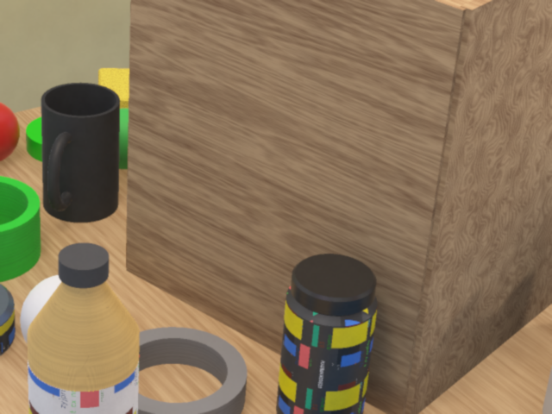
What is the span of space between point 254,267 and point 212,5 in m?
0.202

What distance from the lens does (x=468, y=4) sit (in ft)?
2.738

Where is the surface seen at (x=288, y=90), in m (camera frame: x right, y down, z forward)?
(0.009, -0.081, 0.943)

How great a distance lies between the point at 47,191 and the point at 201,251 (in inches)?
7.74

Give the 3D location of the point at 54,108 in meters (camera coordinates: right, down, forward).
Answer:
(-0.193, -0.086, 1.193)

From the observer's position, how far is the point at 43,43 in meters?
1.502

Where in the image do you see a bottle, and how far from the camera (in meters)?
(83,342), 0.811 meters

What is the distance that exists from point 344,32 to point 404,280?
6.94 inches

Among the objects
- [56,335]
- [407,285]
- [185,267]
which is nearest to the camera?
[56,335]

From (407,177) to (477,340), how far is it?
19.2 centimetres

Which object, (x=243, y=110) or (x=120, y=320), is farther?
(x=243, y=110)

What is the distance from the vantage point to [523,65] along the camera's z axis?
916 millimetres

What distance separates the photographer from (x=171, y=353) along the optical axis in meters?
1.025

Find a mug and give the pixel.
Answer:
(80, 152)

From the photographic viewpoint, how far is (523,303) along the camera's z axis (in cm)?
108.5

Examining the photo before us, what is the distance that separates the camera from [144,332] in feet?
3.351

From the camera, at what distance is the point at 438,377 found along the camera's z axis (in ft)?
3.294

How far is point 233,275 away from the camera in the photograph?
1050mm

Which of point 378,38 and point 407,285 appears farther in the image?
point 407,285
